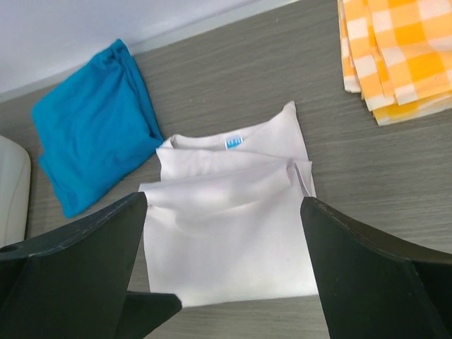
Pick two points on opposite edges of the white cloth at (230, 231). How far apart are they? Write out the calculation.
True span: about 19.9 cm
Endpoints: (221, 134), (237, 300)
Apparent span = sqrt((237 - 221)^2 + (300 - 134)^2) = 167 px
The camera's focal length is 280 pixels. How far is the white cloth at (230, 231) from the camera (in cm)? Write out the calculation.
Depth = focal length * true span / apparent span = 280 * 19.9 / 167 = 33.4 cm
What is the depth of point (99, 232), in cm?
9.6
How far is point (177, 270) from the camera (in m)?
0.320
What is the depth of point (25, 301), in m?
0.062
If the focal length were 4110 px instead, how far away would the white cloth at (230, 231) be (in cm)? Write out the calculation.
Depth = focal length * true span / apparent span = 4110 * 19.9 / 167 = 489.8 cm
